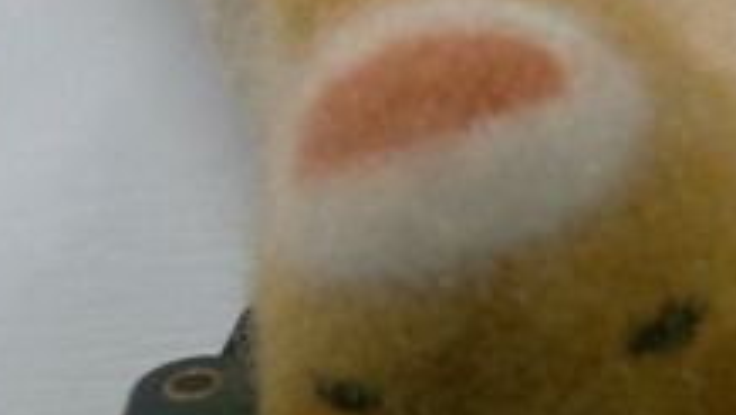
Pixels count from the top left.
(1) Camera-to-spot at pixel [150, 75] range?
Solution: 0.127 metres
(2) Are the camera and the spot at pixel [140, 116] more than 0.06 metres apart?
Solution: Yes
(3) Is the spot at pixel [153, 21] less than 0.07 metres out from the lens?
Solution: No
